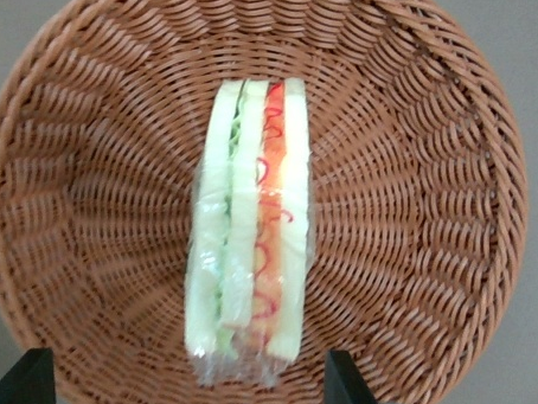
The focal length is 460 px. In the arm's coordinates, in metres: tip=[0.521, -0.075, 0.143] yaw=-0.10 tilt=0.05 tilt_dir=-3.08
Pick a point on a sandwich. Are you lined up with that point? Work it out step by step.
Sandwich: pixel (248, 233)
Where the gripper would land: (197, 339)
Gap right in the picture ≈ 0.019 m
Gap up in the picture ≈ 0.036 m
Picture right, in the arm's axes = (cos(yaw), sin(yaw)) = (cos(-0.10), sin(-0.10)) = (0.995, -0.100)
Picture up, in the arm's axes = (-sin(yaw), cos(yaw)) = (0.100, 0.995)
Move = gap right * picture right + gap up * picture up = 0.019 * (0.995, -0.100) + 0.036 * (0.100, 0.995) = (0.023, 0.034) m
Goal = tip + move = (0.521, -0.075) + (0.023, 0.034) = (0.544, -0.041) m
Distance to move = sqrt(0.023^2 + 0.034^2) = 0.041 m
Lined up (within 0.02 m)? 0.041 >= 0.02, so no
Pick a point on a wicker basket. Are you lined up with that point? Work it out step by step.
Wicker basket: pixel (82, 216)
Where the gripper would land: (197, 339)
Gap right in the picture ≈ -0.086 m
Gap up in the picture ≈ 0.027 m
Picture right, in the arm's axes = (cos(yaw), sin(yaw)) = (cos(-0.10), sin(-0.10)) = (0.995, -0.100)
Picture up, in the arm's axes = (-sin(yaw), cos(yaw)) = (0.100, 0.995)
Move = gap right * picture right + gap up * picture up = -0.086 * (0.995, -0.100) + 0.027 * (0.100, 0.995) = (-0.083, 0.035) m
Goal = tip + move = (0.521, -0.075) + (-0.083, 0.035) = (0.438, -0.040) m
Distance to move = sqrt((-0.083)^2 + 0.035^2) = 0.090 m
Lined up (within 0.02 m)? 0.090 >= 0.02, so no
